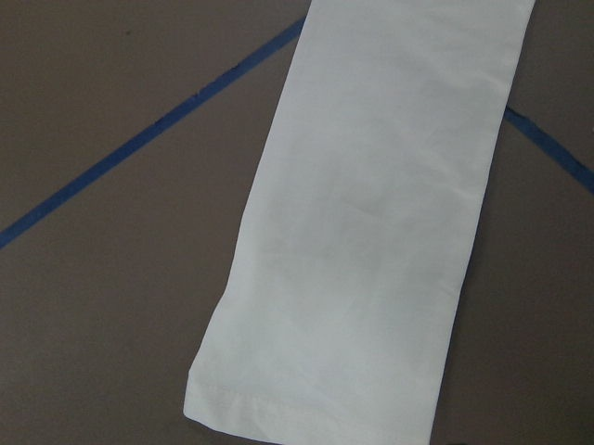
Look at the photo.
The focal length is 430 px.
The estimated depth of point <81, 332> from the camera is 0.24 m.
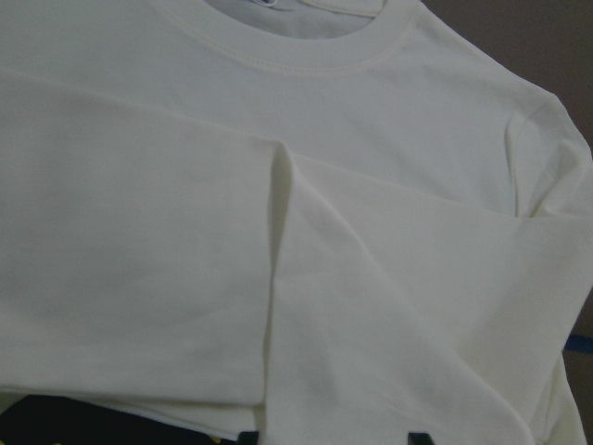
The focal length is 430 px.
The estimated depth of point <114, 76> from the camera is 0.22 m.
